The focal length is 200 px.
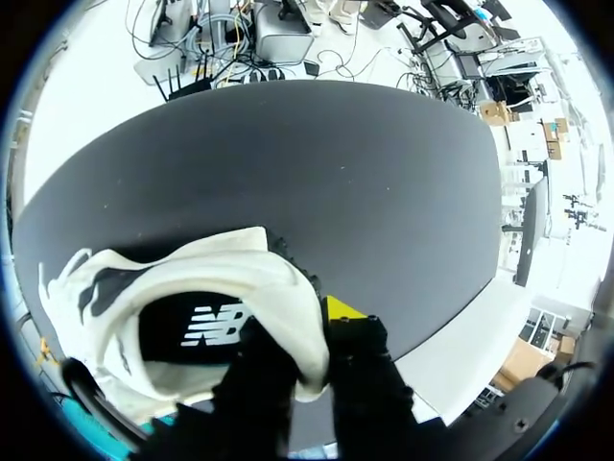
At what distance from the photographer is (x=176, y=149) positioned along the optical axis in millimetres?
142

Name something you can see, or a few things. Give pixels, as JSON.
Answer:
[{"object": "shoe", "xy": [217, 317]}]

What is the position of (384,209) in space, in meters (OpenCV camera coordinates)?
(0.079, -0.017, 0.210)

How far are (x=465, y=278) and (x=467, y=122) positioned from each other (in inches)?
11.65

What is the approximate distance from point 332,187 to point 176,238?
0.153 m

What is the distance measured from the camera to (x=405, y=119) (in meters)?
0.207

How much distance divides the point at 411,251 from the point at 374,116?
167 mm

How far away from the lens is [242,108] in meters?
0.154

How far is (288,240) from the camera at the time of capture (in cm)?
18.2

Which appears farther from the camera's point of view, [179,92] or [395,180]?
[179,92]

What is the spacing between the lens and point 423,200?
8.99 inches

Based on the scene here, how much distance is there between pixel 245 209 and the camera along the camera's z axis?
168 millimetres

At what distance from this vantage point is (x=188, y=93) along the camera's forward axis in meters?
0.601

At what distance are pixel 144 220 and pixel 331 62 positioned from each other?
1241mm

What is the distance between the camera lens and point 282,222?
0.179 metres

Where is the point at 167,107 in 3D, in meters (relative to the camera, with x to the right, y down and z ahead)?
(-0.138, -0.114, 0.131)

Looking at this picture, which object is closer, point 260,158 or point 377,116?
point 260,158

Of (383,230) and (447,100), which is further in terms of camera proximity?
(447,100)
